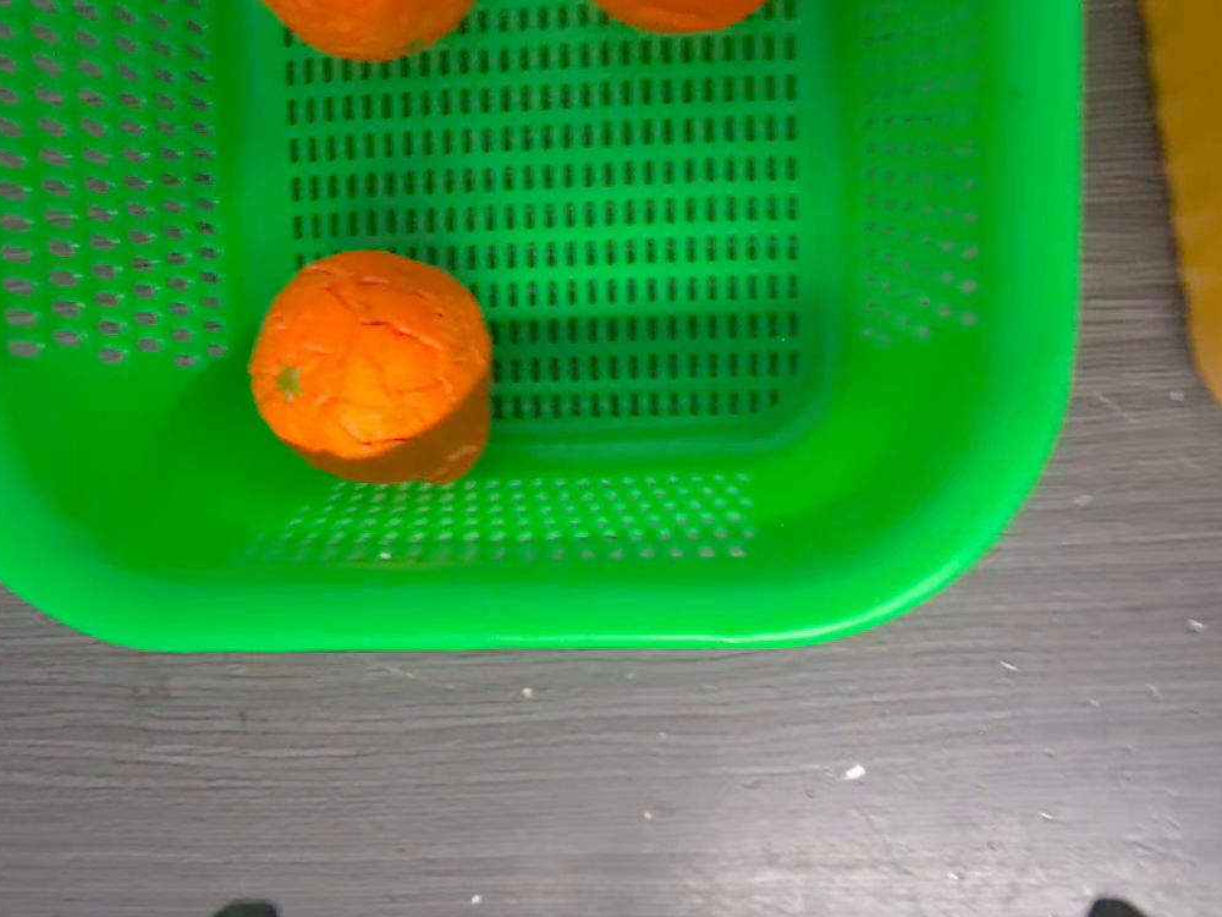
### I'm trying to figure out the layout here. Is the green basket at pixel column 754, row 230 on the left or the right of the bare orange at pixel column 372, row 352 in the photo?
Right

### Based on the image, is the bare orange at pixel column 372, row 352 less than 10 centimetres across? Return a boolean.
True

